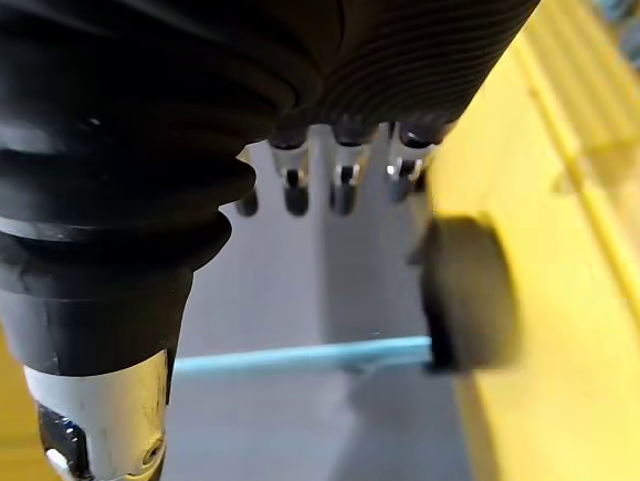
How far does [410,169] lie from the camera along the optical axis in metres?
0.15

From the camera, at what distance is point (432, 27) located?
0.226 ft

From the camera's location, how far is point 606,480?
0.558 ft

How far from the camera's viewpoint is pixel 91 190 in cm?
4.6

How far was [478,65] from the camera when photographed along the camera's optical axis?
84 millimetres

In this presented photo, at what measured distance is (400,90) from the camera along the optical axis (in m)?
0.09

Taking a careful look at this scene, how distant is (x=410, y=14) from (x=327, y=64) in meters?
0.02

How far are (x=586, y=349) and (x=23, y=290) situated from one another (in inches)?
9.55

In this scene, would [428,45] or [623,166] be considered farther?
[623,166]

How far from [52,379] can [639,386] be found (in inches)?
8.80

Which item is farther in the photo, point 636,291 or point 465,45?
point 636,291

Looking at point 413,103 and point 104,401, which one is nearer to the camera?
point 104,401

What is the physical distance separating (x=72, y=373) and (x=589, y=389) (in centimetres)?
23.8

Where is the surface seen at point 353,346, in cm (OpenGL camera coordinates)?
(8.4, -27.2, -84.1)

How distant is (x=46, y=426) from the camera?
2.30 inches

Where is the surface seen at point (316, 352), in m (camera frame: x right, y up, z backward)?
(-0.009, -0.291, -0.850)

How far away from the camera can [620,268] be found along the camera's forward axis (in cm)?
17.2

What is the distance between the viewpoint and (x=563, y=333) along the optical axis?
204 millimetres

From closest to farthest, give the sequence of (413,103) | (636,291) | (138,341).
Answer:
(138,341) < (413,103) < (636,291)

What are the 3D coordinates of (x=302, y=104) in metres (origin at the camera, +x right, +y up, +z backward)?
(-0.004, 0.029, -0.074)

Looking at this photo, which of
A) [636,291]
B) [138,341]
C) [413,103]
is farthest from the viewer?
[636,291]

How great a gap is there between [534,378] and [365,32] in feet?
0.83
